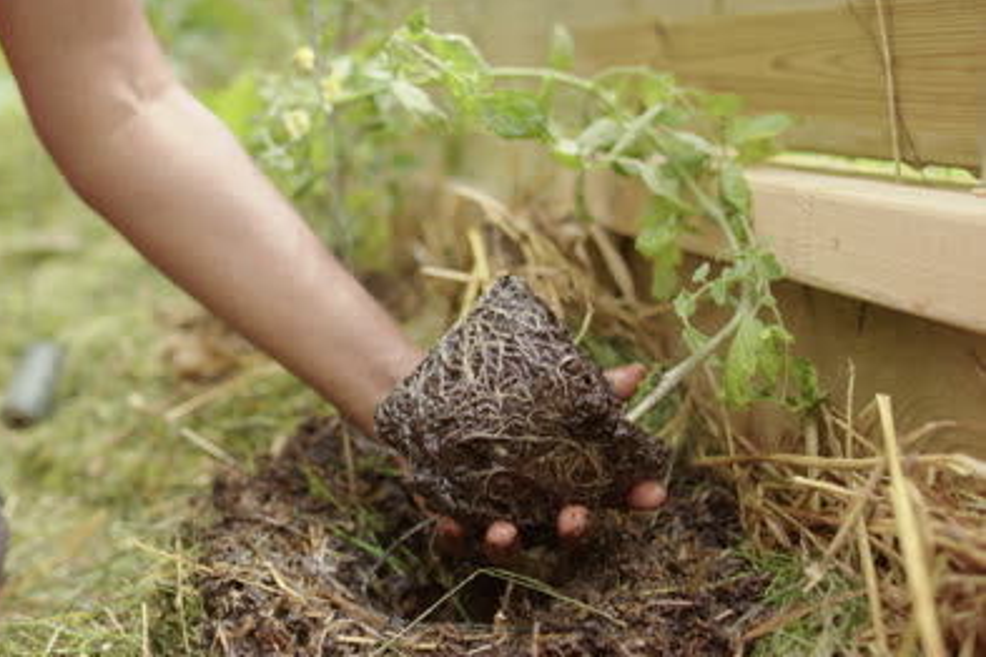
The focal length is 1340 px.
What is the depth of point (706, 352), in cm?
64.8
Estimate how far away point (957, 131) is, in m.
0.66
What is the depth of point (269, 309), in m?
0.69
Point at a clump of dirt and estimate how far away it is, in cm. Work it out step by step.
Pixel: (515, 420)
Opposite edges: (410, 377), (656, 477)
Span in pixels = √((656 − 410)² + (477 − 377)²) = 266 px
Real span ≈ 12.5 cm
Distance from the camera = focal length × real span ÷ span in pixels = 1340 × 12.5 ÷ 266 = 63.0 cm
